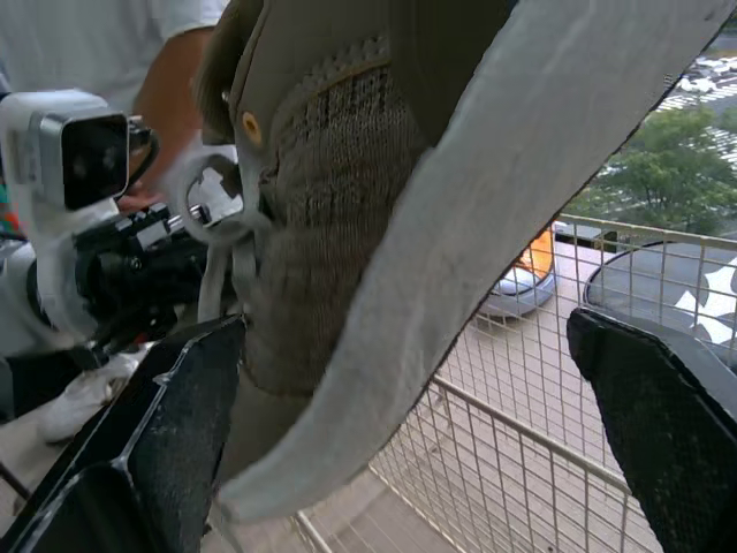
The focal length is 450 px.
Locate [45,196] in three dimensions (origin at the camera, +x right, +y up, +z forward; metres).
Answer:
(-0.143, 0.037, 0.199)

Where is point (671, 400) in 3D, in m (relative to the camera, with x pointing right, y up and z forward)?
(0.048, -0.019, 0.070)

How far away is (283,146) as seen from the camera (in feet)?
0.338

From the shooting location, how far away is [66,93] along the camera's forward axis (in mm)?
206

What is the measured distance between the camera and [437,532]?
0.315m

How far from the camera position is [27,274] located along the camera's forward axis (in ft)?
0.774

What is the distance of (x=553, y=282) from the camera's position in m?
0.479

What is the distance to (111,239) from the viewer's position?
209 millimetres

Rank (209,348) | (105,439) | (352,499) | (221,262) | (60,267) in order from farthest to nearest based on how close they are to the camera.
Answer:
(352,499), (60,267), (221,262), (209,348), (105,439)

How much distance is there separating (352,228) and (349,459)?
57mm

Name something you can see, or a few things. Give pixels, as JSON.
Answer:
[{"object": "orange shoe", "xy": [530, 259]}, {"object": "white sole", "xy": [461, 230]}]

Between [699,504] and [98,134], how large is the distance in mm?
245

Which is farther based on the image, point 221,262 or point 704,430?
point 221,262

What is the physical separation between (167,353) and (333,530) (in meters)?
0.320

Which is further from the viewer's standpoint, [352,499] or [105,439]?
[352,499]

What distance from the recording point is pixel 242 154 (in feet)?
0.400

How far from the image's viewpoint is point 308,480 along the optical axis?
11.6cm

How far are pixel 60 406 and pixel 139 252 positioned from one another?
44.2 centimetres
